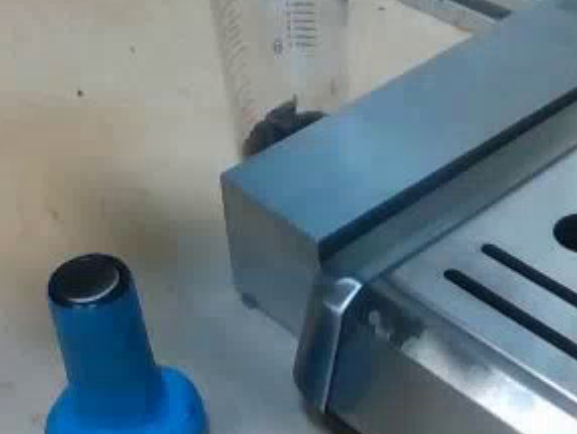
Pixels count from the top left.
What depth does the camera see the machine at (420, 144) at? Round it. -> 42cm.
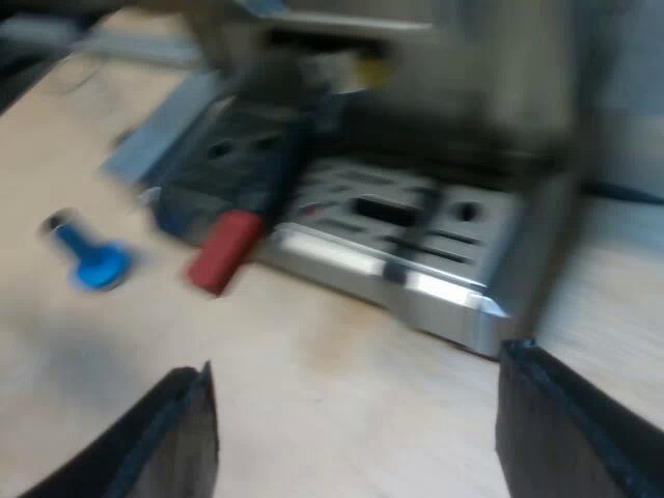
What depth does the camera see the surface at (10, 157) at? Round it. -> 70cm.
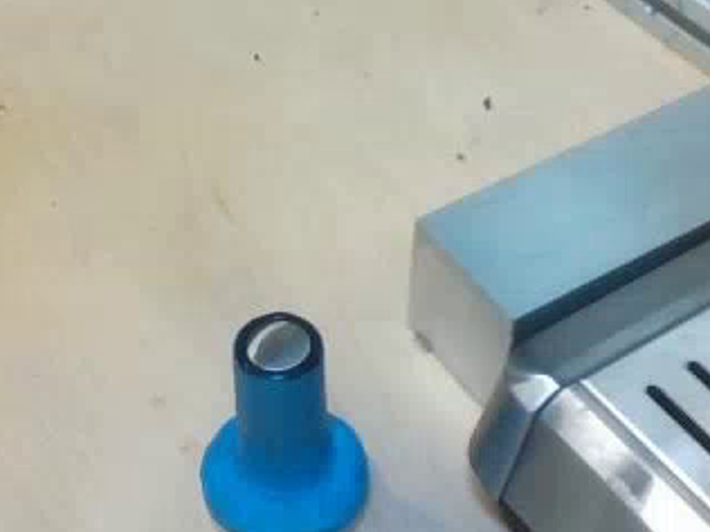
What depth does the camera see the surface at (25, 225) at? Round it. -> 50cm.
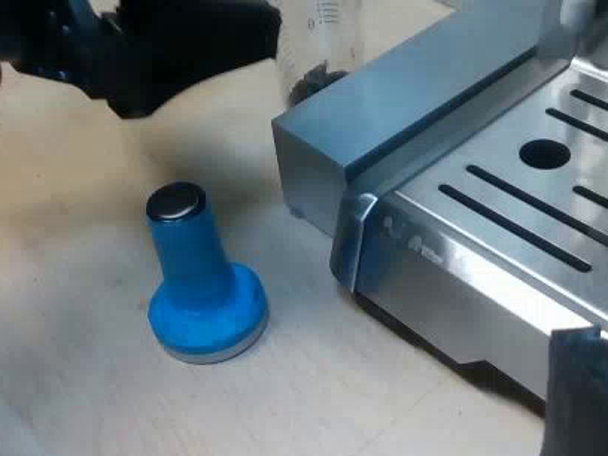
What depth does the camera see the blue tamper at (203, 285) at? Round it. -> 36cm.
